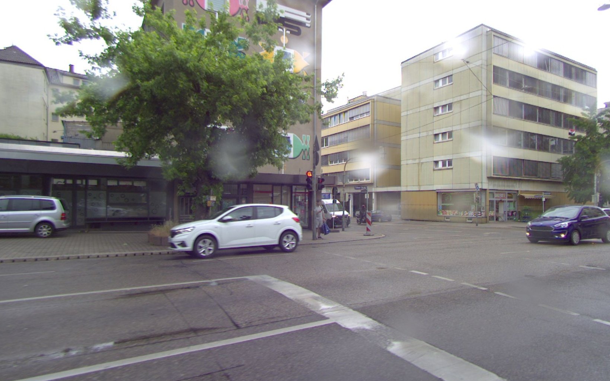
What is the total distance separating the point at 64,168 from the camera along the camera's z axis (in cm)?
1670

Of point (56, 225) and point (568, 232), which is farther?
point (56, 225)

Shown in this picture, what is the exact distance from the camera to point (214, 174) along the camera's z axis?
14267mm

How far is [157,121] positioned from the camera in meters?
13.4

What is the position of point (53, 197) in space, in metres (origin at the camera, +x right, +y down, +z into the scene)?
(-10.56, 0.28, 15.47)

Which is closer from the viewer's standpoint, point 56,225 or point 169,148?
point 169,148

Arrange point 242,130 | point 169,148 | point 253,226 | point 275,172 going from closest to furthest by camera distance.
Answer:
point 253,226 → point 169,148 → point 242,130 → point 275,172

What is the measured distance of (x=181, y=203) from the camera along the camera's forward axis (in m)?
21.6

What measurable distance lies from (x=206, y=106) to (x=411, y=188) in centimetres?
3681

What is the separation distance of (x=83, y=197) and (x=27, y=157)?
3641 mm

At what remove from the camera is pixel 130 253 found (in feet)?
37.1

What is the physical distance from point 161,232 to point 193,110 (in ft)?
14.6

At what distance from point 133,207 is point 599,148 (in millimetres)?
43509

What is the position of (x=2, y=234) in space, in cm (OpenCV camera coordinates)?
(-1205, 170, 1467)

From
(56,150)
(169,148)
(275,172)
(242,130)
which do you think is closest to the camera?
(169,148)

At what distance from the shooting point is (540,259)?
29.9 ft

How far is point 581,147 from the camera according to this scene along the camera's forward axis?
129 feet

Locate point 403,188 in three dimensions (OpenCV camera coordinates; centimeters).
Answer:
(1238, -26, 4599)

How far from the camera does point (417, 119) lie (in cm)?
4420

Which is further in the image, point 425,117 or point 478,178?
point 425,117

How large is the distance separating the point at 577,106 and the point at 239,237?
52.2 meters

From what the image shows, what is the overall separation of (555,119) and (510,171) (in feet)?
39.1

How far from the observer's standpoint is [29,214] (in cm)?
1489
